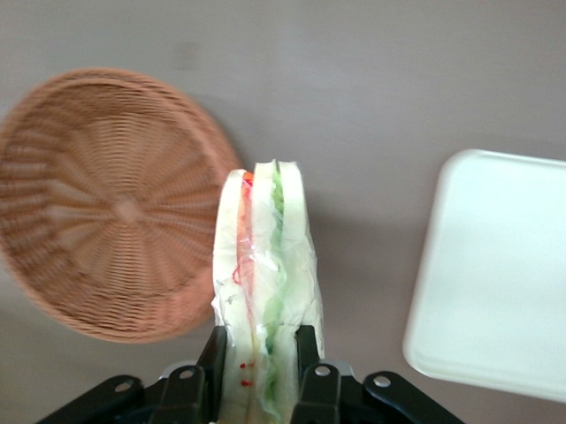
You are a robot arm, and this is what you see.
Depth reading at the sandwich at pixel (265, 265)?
about 15.5 cm
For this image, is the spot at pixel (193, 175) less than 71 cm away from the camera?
yes
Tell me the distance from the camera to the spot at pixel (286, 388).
about 12.8 cm
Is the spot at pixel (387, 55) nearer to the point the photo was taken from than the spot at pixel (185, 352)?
yes
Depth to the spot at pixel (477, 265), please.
about 38.4 cm
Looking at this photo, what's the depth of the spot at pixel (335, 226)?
about 39.6 cm
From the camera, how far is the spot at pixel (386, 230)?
about 39.1 cm
